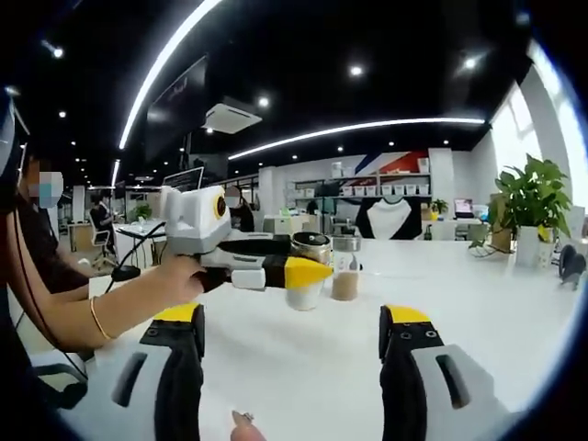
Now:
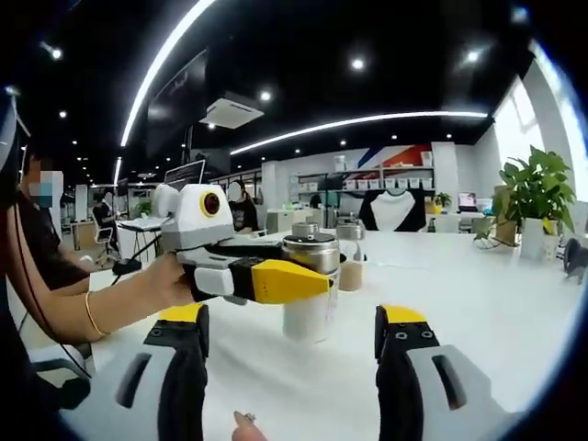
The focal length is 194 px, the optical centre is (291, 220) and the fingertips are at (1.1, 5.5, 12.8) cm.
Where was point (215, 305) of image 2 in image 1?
[212, 307]
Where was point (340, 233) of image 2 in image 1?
[336, 245]
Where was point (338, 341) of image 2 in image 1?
[336, 346]
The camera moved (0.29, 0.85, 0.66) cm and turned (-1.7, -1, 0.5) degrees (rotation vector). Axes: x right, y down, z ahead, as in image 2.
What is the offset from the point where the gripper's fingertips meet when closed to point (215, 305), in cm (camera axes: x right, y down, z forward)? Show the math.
In image 1: (212, 307)
Lens distortion: too large to triangulate
Depth by eye ≈ 29.0 cm
Right of the camera ≈ -13.0 cm
Down from the camera ≈ 14.6 cm
From the fingertips = (right, down, depth) - fingertips = (-13.0, 14.6, 29.0) - (1.1, 5.5, 12.8) = (-14.1, 9.1, 16.2) cm
Between the fingers? no
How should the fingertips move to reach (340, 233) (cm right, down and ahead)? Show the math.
In image 1: (336, 245)
Lens distortion: small
Without the rotation = (336, 245) rotated by (1.7, 1, -0.5) degrees = (340, 239)
Parallax in y = 239 - 233 = 6 px, too small to triangulate
Depth by eye ≈ 34.3 cm
Right of the camera ≈ 8.8 cm
Down from the camera ≈ 2.5 cm
From the fingertips = (right, down, depth) - fingertips = (8.8, 2.5, 34.3) - (1.1, 5.5, 12.8) = (7.7, -3.0, 21.5) cm
Between the fingers? no
